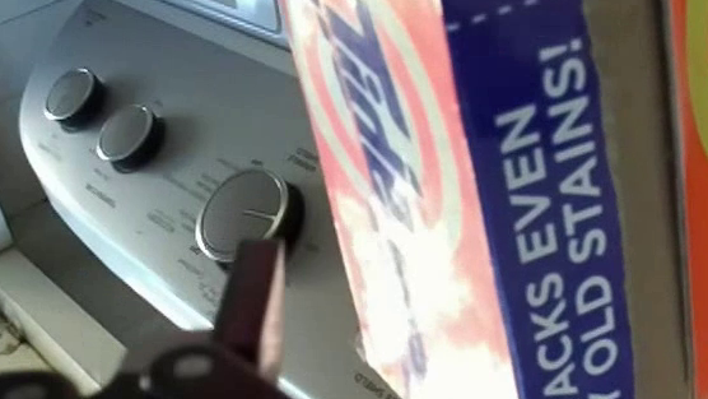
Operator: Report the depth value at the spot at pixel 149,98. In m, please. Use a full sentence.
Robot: Along the camera's viewing axis, the spot at pixel 149,98 is 0.707 metres out.
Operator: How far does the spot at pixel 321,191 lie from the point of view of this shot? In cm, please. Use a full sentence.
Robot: Measured from the camera, the spot at pixel 321,191 is 58.1 centimetres away.
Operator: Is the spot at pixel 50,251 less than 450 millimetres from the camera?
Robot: No
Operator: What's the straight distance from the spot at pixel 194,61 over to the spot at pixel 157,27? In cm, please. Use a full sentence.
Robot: The estimated distance from the spot at pixel 157,27 to the spot at pixel 194,61 is 7.0 centimetres.
